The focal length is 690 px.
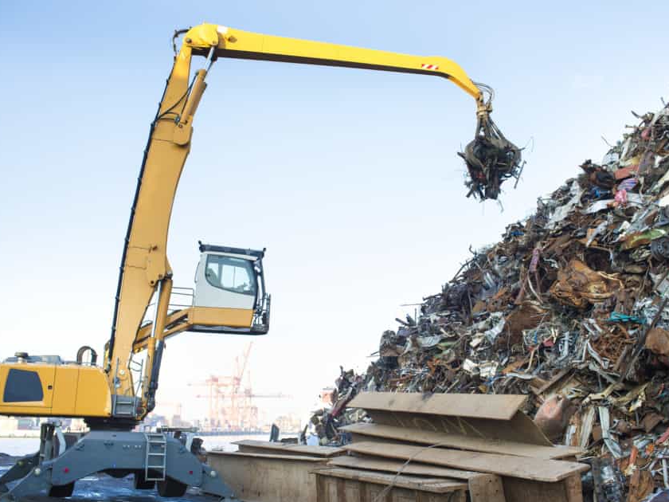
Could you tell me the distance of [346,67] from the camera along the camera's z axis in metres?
13.3

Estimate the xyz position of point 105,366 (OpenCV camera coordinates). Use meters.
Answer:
(-3.72, 1.88, 11.29)

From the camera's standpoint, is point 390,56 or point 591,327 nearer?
point 591,327

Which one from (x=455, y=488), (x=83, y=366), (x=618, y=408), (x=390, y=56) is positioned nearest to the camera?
(x=455, y=488)

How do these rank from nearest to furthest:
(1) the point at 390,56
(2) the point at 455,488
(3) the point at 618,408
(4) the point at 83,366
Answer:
(2) the point at 455,488
(3) the point at 618,408
(4) the point at 83,366
(1) the point at 390,56

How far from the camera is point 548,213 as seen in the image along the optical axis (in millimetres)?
14641

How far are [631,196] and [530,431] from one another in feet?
21.4

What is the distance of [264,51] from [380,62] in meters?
2.20

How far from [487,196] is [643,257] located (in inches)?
104

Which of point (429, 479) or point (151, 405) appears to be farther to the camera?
point (151, 405)

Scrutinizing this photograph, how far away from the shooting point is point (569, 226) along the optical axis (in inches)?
506

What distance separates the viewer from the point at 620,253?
11277 mm

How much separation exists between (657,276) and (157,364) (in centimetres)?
793

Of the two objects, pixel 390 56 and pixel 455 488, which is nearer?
pixel 455 488

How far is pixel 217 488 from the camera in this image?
34.1 feet

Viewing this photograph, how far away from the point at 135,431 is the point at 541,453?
6.66 m

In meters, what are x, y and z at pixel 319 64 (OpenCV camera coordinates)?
(-0.28, -3.57, 13.23)

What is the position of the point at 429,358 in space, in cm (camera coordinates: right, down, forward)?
(196, 220, 1419)

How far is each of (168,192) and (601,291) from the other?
7361 mm

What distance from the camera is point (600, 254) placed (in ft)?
38.8

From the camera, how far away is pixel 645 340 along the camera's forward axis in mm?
9054

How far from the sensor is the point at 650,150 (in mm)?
12611

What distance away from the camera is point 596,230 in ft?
38.8
